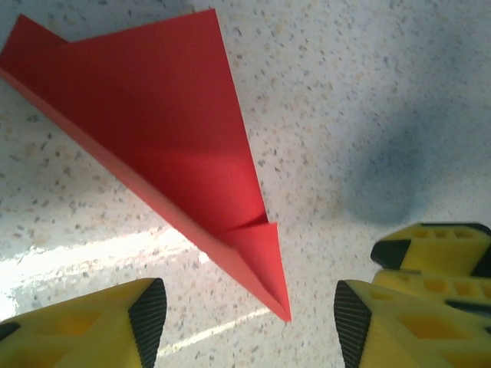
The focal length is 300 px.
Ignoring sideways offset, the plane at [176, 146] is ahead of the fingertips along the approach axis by 2.3 inches.
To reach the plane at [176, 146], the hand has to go left.
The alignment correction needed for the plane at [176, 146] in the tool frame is 1.3 inches to the left and 1.1 inches up.
